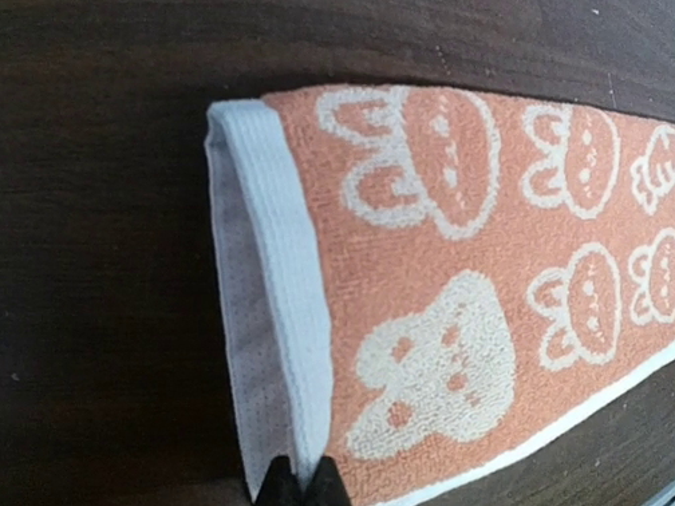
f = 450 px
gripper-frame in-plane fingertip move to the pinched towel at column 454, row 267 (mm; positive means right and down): 46, -26
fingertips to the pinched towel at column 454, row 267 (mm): 75
